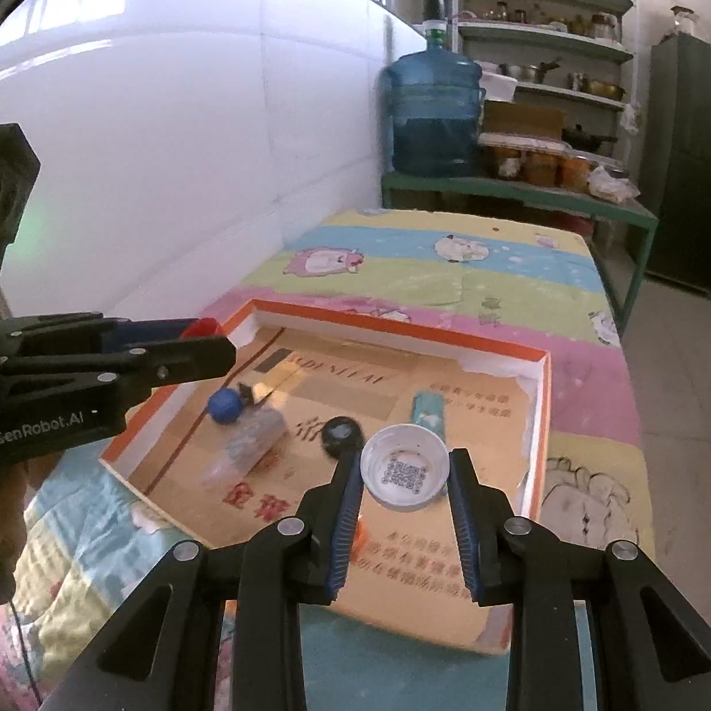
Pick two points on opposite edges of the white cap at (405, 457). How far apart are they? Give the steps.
Actual size ≈ 3.1 cm
Opposite edges: (405, 424), (405, 511)
Apparent size = 511 − 424 = 87 px
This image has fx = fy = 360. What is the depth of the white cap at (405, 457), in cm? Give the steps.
Distance from the camera = focal length × actual size ÷ apparent size = 360 × 3.1 ÷ 87 = 12.8 cm
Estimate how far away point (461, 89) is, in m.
0.75
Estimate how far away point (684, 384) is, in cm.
101.5
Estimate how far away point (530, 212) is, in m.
1.54
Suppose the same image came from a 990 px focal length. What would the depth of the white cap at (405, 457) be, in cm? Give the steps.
Distance from the camera = focal length × actual size ÷ apparent size = 990 × 3.1 ÷ 87 = 35.3 cm
